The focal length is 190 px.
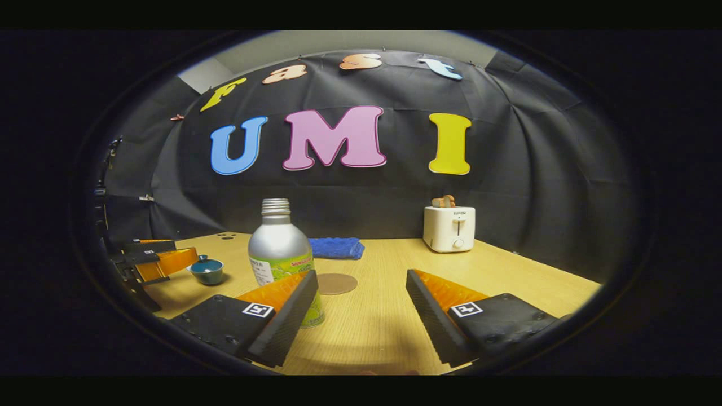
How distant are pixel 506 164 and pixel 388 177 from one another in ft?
1.715

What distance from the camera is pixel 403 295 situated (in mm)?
254

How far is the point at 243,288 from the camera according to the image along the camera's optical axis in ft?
0.770

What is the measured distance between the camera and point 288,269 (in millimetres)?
137

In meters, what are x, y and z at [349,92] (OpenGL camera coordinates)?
(-0.052, 0.514, -0.563)

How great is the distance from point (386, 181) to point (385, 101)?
357 mm

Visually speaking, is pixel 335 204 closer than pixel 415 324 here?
No

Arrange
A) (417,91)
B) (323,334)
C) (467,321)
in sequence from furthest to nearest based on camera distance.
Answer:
(417,91) > (323,334) > (467,321)

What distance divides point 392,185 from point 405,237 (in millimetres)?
231

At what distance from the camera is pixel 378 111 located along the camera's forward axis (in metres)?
0.570

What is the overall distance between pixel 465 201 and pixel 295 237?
2.082 ft

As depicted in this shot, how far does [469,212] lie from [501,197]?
1.118ft

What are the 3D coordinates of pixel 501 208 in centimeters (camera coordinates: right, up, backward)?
(57.5, -0.3, -58.7)

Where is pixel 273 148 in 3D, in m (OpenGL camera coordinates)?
(-0.349, 0.269, -0.608)

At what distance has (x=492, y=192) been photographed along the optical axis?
578mm

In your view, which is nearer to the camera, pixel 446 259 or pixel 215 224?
pixel 446 259

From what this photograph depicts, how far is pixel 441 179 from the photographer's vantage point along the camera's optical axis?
598 mm

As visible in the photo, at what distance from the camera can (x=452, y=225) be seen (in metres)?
0.426

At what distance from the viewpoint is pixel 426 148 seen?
583 mm

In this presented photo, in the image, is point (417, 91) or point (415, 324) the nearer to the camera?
point (415, 324)

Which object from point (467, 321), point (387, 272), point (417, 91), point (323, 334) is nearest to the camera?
point (467, 321)

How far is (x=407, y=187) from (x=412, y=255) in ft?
0.914

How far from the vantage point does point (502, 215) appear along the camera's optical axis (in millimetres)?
590
